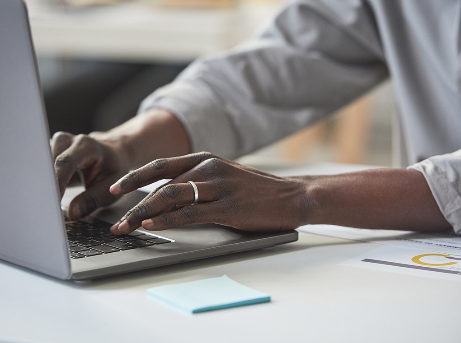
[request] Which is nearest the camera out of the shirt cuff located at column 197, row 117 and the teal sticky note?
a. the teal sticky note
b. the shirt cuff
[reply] a
